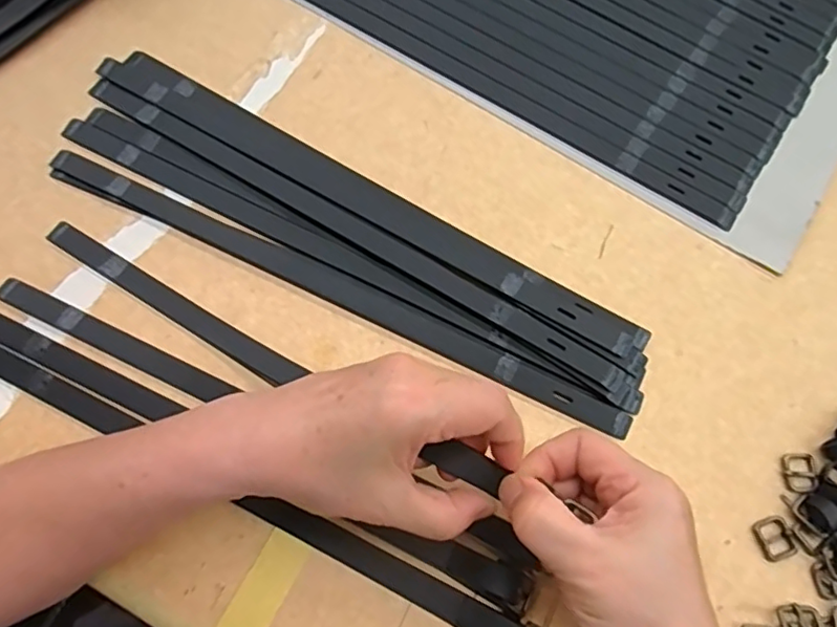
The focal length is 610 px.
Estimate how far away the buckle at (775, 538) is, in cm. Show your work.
Edges: (765, 517), (785, 558)
Actual size ~ 2.6 cm
Apparent size = sqrt((785 - 765)**2 + (558 - 517)**2) = 46 px
Depth = focal length * actual size / apparent size = 610 * 2.6 / 46 = 34.5 cm
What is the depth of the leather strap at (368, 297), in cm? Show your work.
Edges: (54, 158), (627, 424)
Actual size ~ 40.3 cm
Apparent size = sqrt((627 - 54)**2 + (424 - 158)**2) = 632 px
Depth = focal length * actual size / apparent size = 610 * 40.3 / 632 = 38.9 cm
